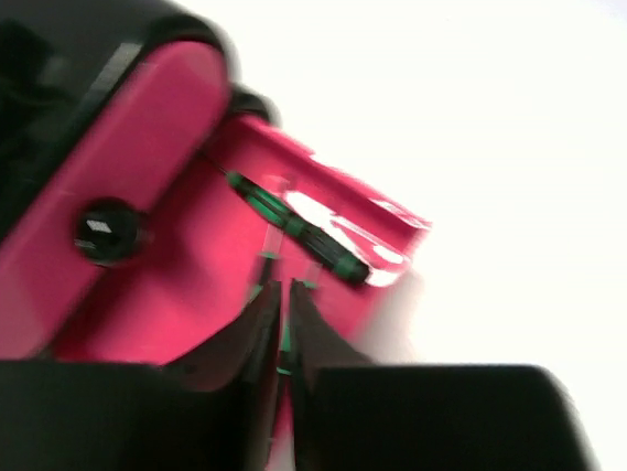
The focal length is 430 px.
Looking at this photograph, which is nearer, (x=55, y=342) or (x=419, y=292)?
(x=55, y=342)

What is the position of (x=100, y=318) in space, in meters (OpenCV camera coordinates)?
(-0.131, 0.051, 0.260)

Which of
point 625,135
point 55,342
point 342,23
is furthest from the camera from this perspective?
point 342,23

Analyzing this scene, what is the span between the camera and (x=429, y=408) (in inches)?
1.23

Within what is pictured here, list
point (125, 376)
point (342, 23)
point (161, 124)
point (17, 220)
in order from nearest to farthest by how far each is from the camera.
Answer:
point (125, 376) < point (17, 220) < point (161, 124) < point (342, 23)

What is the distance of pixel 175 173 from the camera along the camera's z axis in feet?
0.699

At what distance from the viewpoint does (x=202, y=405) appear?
0.044m

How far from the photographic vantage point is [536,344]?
263 mm

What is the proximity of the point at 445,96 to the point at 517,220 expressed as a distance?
0.104 metres

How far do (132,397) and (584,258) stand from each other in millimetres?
296

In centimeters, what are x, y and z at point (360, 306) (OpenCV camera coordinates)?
(2.5, 3.8, 23.0)

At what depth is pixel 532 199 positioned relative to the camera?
0.285m

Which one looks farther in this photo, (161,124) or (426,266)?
(426,266)

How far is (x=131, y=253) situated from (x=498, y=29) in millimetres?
300

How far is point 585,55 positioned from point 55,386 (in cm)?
36.3

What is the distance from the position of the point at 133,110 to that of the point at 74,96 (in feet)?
0.071

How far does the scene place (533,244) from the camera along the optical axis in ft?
0.910

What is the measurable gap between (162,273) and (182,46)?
0.136m

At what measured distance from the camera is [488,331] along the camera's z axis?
271mm

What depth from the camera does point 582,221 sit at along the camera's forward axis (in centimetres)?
27.3

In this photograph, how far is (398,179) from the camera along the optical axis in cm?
31.2

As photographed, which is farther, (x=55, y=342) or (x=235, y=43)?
(x=235, y=43)

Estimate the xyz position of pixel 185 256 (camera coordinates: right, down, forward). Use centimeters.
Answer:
(-7.7, 1.3, 25.9)
